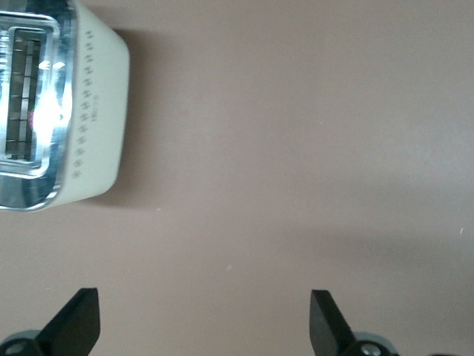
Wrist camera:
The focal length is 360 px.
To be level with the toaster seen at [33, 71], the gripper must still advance 261 millimetres.
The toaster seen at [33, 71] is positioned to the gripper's left.
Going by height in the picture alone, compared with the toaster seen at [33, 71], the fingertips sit lower.
